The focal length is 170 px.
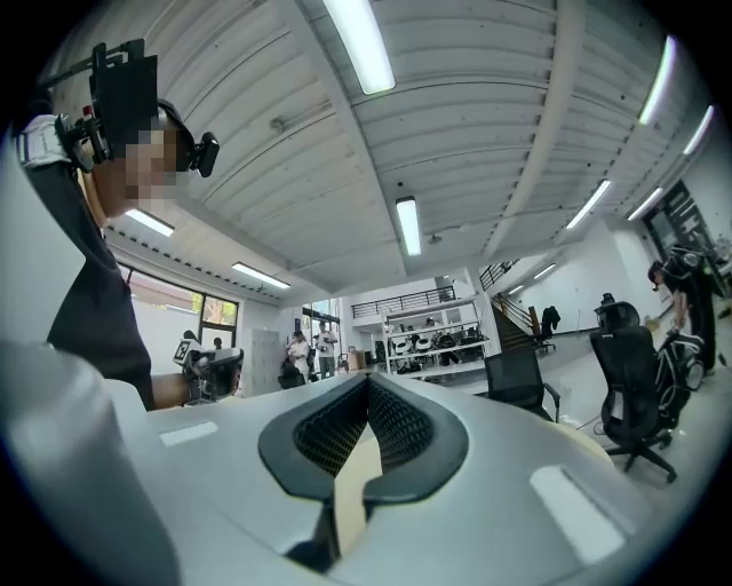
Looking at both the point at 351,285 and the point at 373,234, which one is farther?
the point at 351,285

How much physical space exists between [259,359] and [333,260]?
2.868 meters

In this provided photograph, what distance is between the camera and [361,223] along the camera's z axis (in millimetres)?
2329

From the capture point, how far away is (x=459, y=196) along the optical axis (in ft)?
6.404

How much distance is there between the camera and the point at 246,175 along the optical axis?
1.327 metres

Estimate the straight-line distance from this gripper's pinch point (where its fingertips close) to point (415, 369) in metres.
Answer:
3.556

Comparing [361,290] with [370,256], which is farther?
[361,290]

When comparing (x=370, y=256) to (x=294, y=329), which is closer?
(x=370, y=256)

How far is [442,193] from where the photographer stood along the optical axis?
1909mm

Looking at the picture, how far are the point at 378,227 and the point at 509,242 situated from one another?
3.037 m

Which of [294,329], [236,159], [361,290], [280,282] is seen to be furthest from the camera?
[294,329]

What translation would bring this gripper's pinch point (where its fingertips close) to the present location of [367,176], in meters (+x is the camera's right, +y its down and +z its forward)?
(0.010, -1.101, 1.337)

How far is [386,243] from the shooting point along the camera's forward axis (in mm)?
2841

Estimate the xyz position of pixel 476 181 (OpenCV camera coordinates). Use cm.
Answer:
(133.1, -131.7, 170.0)

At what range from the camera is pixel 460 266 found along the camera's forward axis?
11.841 feet

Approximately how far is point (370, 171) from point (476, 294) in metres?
2.873

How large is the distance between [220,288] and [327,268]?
2.607m

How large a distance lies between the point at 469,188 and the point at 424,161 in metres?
0.773

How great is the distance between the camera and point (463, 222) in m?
2.478

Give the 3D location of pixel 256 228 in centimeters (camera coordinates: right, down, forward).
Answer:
(-152.1, -83.7, 206.6)

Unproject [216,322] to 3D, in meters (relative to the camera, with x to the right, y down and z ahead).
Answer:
(-3.557, 0.781, 3.278)

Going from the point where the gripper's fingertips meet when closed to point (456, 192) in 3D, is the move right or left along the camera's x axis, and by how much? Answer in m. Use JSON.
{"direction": "right", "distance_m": 1.151}

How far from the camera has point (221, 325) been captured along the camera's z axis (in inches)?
132.34

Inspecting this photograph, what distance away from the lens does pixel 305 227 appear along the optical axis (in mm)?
2233

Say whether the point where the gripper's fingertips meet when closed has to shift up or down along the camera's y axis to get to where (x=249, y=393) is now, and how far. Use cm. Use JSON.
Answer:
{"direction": "down", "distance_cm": 222.0}

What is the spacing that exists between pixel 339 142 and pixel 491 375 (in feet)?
8.092

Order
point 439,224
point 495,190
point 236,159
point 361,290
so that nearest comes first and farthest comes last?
1. point 236,159
2. point 495,190
3. point 439,224
4. point 361,290
